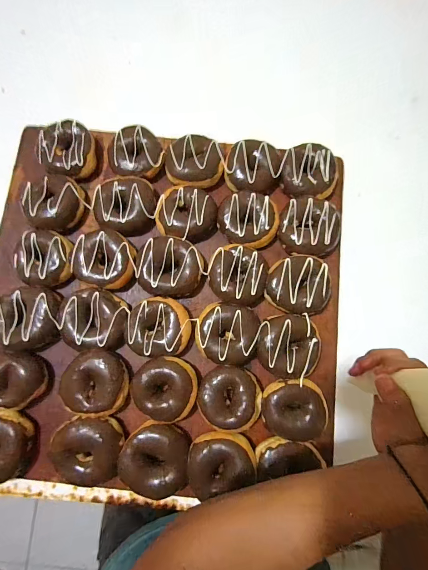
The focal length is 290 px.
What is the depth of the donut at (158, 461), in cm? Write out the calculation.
Endpoints: (153, 422), (153, 500)
Actual span ≈ 10.8 cm
Span in pixels = 500 - 422 = 78 px
Distance = focal length × actual span / span in pixels = 290 × 10.8 / 78 = 40.2 cm
